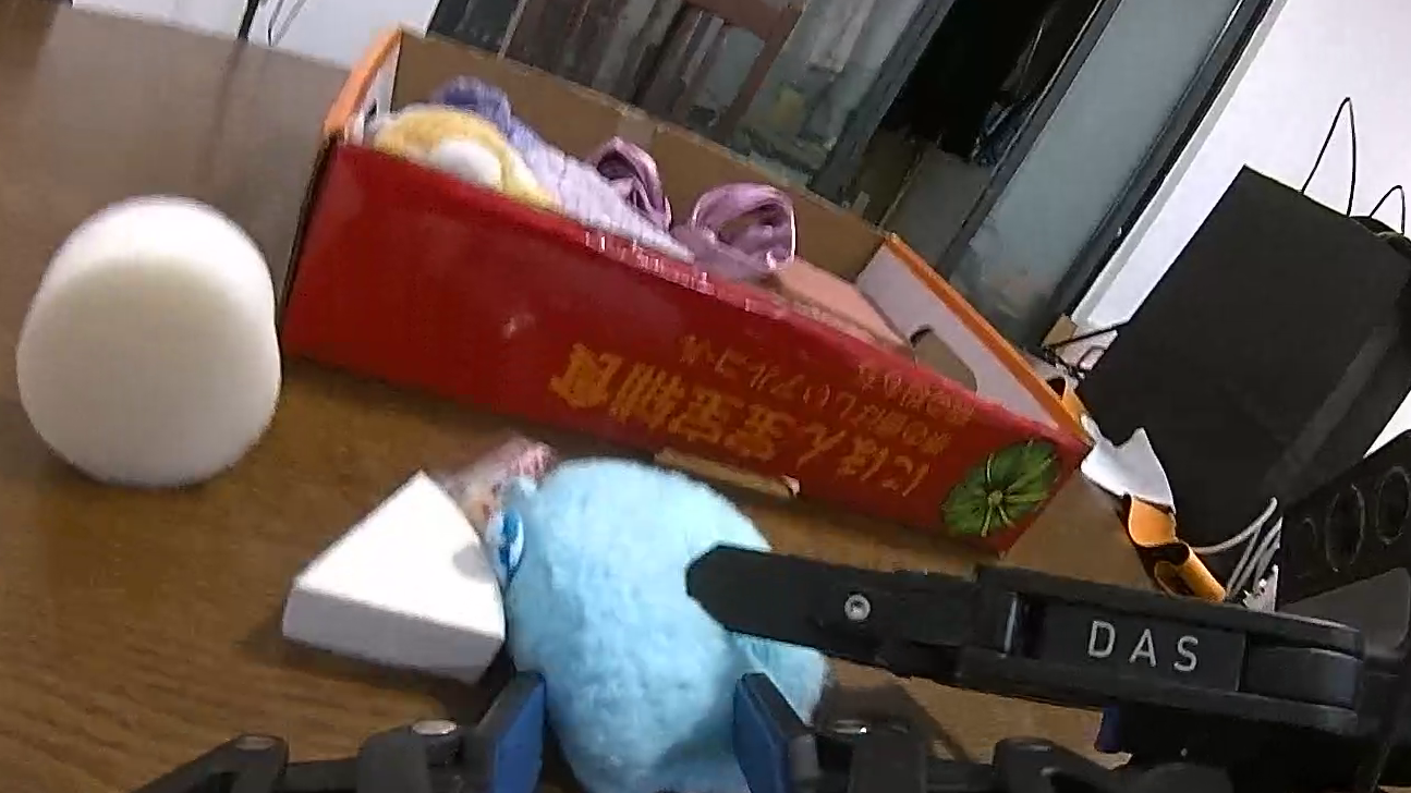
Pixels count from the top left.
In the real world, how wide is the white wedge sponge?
~3.6 cm
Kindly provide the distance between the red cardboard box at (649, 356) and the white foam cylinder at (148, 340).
~14.6 cm
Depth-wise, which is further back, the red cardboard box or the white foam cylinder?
The red cardboard box
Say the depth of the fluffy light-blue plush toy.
~15.4 cm
